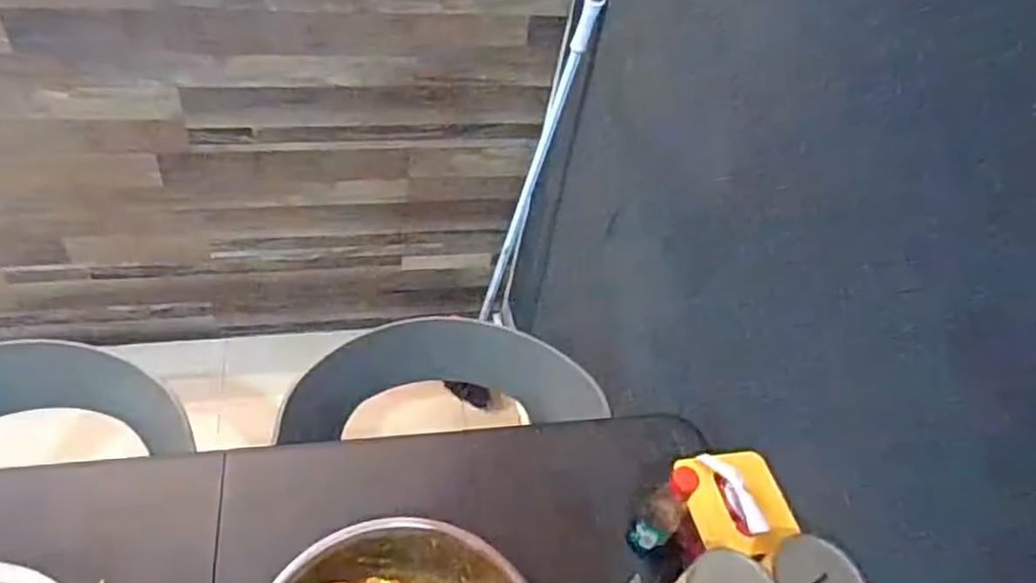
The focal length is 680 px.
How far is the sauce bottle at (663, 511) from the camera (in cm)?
71.0
